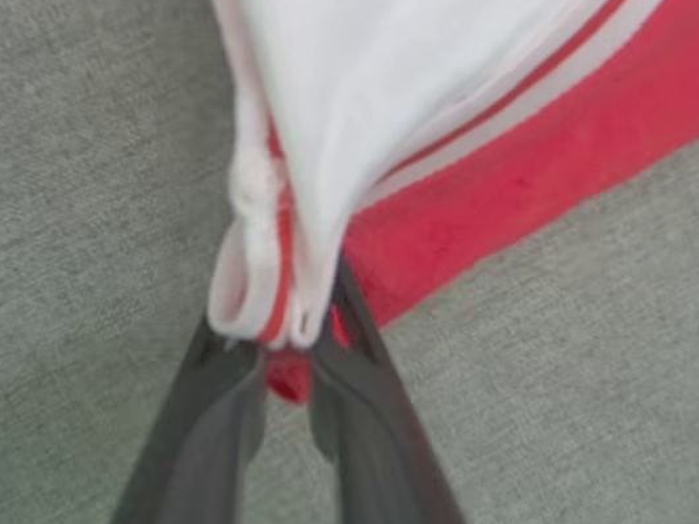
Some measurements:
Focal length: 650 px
Relative to the camera, point <453, 441> sits at a depth of 5.3 inches.
Point <71, 28> has a depth from the camera of 4.0 inches.
Looking through the camera, point <275, 474> is about 4.9 inches away.
The straight-line distance between point <453, 441> and point <275, 474> is 1.4 inches.
The range from the camera to point <54, 390> is 4.3 inches.
